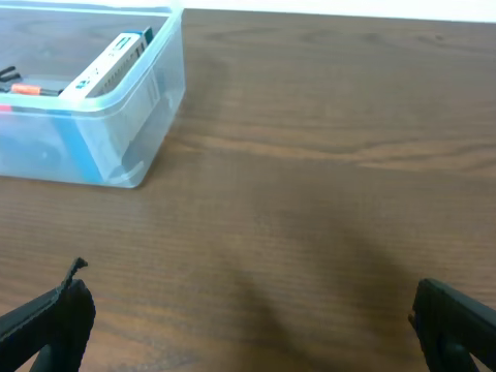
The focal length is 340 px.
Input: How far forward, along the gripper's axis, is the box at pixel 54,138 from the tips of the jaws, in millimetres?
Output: 172 millimetres
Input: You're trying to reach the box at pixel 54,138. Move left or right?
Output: left
